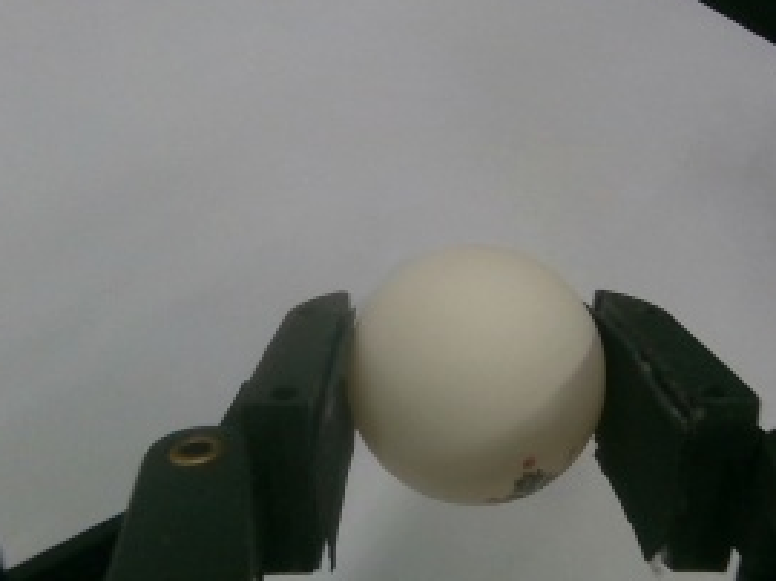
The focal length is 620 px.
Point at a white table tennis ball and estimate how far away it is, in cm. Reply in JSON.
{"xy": [475, 363], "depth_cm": 6.8}
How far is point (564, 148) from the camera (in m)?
0.30
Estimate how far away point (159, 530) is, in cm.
5.6
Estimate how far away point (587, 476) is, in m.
0.20
